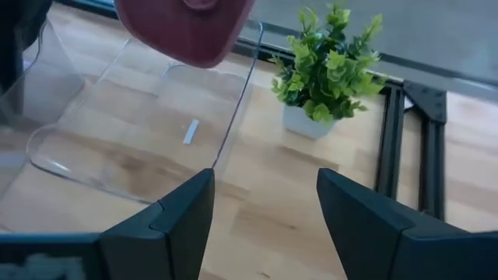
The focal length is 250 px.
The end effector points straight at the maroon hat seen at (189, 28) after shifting 3.2 inches left and 3.0 inches up.
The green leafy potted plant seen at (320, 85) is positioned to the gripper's right.
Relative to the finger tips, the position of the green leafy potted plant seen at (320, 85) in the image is higher.
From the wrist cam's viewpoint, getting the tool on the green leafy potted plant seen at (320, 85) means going up.
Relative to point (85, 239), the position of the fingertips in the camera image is higher.
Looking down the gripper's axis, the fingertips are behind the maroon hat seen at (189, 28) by 9.2 inches.
